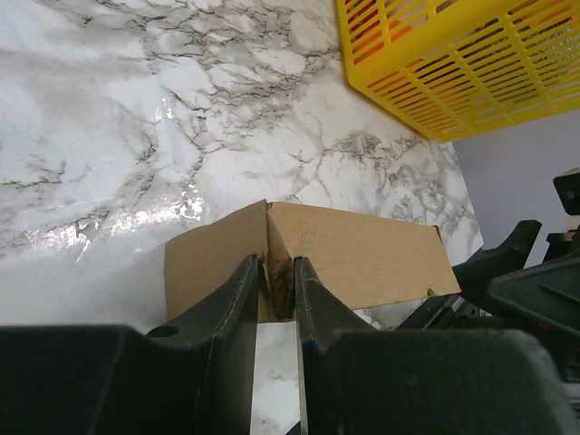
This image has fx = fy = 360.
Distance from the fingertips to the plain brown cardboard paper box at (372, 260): 7 cm.
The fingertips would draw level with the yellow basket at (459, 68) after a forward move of 29 cm.
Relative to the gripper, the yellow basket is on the right.
